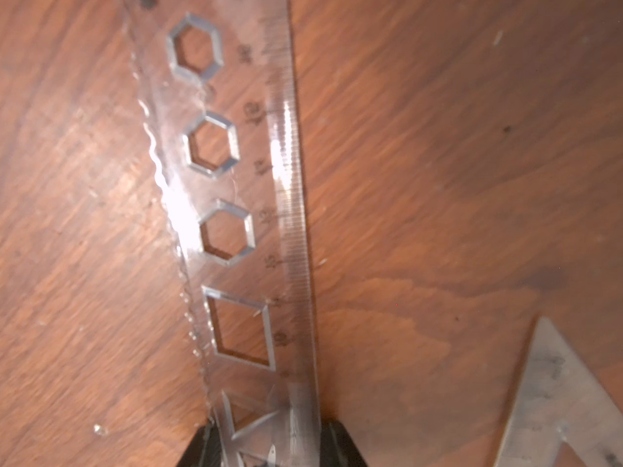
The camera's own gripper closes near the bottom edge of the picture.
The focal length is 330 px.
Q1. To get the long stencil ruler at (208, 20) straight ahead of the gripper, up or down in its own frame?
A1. Up.

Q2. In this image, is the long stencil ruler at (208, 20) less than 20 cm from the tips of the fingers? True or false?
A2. True.

